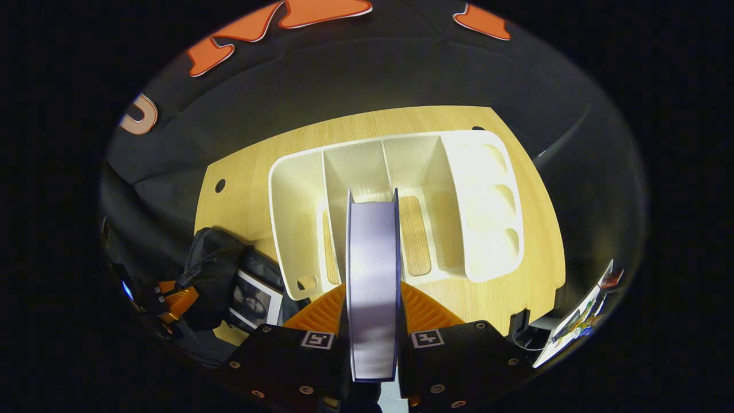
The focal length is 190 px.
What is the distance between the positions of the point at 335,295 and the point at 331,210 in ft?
0.467

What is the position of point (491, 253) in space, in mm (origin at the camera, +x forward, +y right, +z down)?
(203, 166, 63)

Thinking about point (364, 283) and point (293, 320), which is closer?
point (293, 320)

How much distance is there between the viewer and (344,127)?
46.5cm

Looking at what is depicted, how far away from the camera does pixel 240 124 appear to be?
375 millimetres

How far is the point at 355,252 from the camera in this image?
0.123m

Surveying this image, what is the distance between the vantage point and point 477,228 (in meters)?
0.208

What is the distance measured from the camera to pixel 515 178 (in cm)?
35.6

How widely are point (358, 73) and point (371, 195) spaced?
0.322 metres

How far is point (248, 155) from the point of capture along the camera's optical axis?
1.640 feet

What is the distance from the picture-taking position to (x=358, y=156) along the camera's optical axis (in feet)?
0.833

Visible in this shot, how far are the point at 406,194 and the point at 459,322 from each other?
32.7 centimetres

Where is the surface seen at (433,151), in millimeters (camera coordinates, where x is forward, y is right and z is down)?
(252, 98, -104)

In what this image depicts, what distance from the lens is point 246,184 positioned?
46.1 cm

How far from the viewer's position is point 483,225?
0.207 meters

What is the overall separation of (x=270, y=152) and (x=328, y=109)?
229 mm

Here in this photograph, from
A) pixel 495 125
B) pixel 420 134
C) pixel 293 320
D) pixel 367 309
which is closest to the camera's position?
pixel 293 320

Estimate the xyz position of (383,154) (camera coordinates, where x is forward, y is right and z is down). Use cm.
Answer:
(23.9, 2.1, -9.0)

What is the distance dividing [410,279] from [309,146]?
1.472ft

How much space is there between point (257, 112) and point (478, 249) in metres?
0.583

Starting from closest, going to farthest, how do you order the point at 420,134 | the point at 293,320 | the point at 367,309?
the point at 293,320 → the point at 367,309 → the point at 420,134

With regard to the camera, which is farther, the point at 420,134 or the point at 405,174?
the point at 405,174

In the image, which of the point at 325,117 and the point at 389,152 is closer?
the point at 389,152
